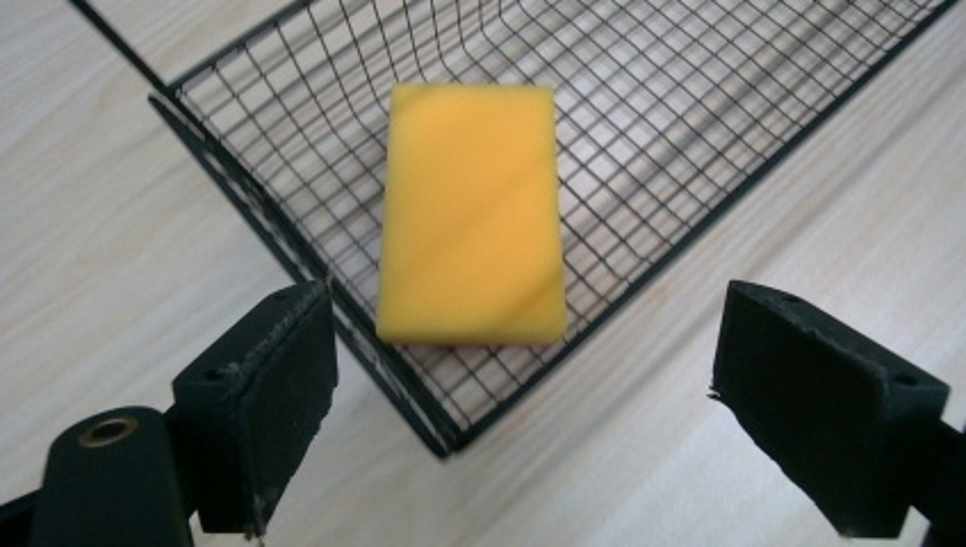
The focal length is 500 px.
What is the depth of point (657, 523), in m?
0.19
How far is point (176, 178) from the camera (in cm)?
23.3
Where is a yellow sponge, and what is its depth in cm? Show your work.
Location: (470, 263)
Edge pixels: (386, 214), (557, 214)
Span in the image = 557 - 386 = 171 px
Real span ≈ 6.5 cm
Distance from the camera = focal length × real span / span in the image = 500 × 6.5 / 171 = 19.0 cm
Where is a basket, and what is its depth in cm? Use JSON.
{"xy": [698, 85], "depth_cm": 24.4}
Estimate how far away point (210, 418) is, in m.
0.06
